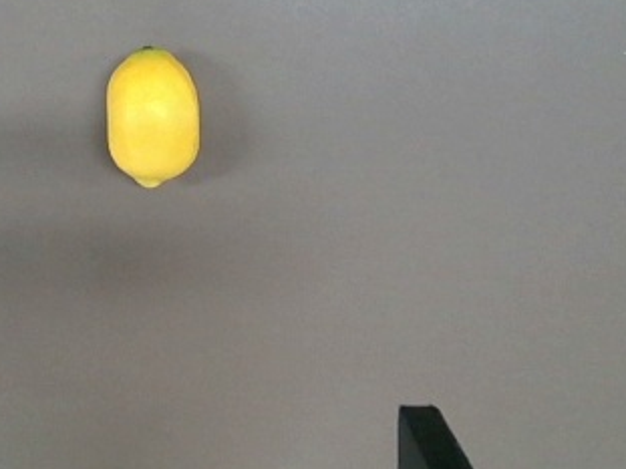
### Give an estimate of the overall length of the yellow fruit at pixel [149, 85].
90 mm

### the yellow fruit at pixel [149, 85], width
57 mm

